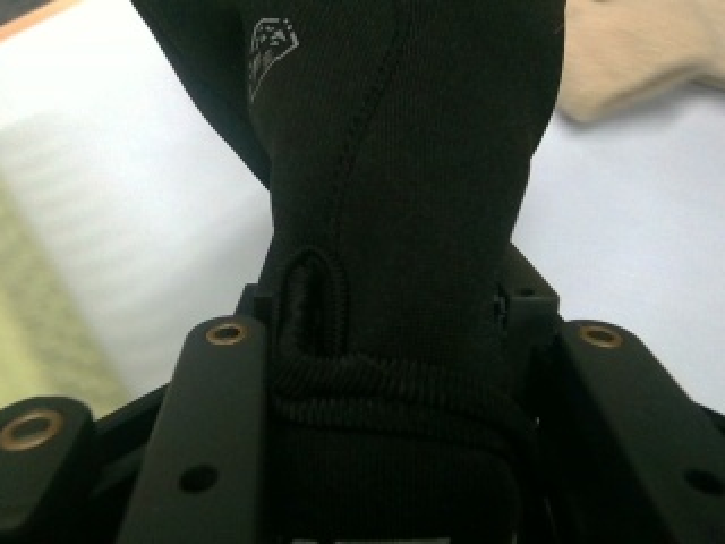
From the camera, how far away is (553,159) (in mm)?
255

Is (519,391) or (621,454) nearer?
(621,454)

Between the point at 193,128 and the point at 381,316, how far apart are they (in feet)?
0.746

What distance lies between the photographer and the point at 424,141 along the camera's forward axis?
0.253 ft

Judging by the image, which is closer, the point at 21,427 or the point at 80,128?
the point at 21,427

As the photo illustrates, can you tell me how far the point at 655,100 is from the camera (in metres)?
0.265

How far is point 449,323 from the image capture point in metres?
0.074

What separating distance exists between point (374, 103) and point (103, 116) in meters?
0.243

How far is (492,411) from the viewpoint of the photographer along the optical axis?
0.230 ft

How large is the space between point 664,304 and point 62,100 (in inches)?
12.93

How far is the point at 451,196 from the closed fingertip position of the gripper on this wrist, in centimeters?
3.4

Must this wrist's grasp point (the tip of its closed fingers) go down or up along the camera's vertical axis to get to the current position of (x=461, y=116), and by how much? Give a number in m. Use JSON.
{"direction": "up", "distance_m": 0.020}

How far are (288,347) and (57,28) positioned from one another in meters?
0.314

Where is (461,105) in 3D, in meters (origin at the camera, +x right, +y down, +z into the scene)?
(0.016, -0.027, 0.079)

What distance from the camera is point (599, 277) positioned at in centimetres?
23.3

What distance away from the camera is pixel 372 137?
0.077m

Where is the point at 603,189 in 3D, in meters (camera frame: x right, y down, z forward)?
(0.121, -0.042, 0.249)

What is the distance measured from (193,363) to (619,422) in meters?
0.057

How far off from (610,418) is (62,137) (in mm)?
292

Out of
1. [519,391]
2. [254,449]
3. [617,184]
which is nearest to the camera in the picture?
[254,449]

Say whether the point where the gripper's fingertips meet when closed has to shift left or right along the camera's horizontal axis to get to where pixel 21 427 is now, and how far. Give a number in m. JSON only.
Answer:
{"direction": "left", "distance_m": 0.045}

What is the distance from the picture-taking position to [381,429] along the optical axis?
6.6 centimetres

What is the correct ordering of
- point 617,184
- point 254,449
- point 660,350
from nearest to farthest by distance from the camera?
point 254,449, point 660,350, point 617,184

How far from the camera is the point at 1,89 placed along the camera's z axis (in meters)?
0.271

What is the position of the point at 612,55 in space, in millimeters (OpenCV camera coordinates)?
(124, -108, 245)

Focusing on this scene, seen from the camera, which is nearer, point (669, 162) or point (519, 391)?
point (519, 391)

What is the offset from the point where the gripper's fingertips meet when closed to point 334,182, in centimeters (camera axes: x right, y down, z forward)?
(-0.7, -1.0, -3.0)
